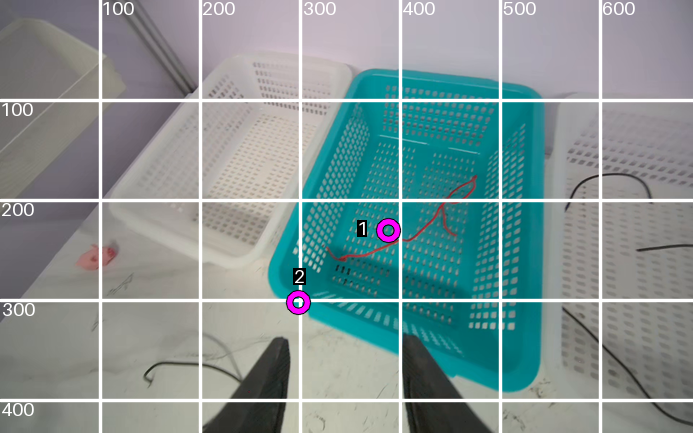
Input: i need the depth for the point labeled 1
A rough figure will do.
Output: 38cm.
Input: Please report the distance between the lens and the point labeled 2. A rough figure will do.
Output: 25cm.
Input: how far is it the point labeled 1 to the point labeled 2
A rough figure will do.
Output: 18cm.
